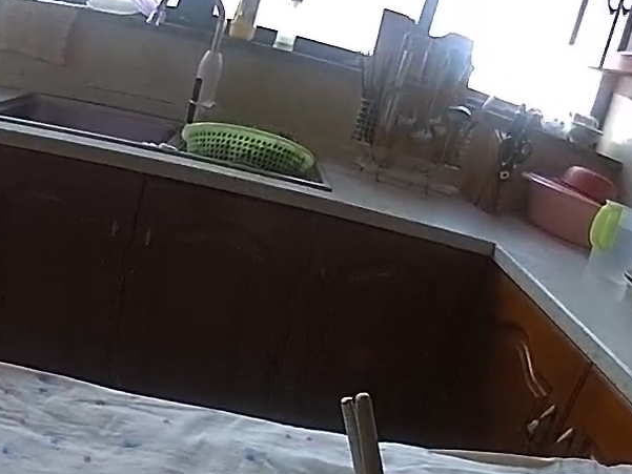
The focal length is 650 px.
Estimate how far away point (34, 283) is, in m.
1.201
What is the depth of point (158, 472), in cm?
44.9
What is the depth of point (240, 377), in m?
1.373
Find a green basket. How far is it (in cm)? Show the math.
Position in the image: (235, 144)
Opposite edges: (183, 133), (314, 161)
Apparent size = sqrt((314 - 183)**2 + (161 - 133)**2) = 134 px
True size ~ 29.1 cm
Depth = focal length * true size / apparent size = 650 * 29.1 / 134 = 141.2 cm
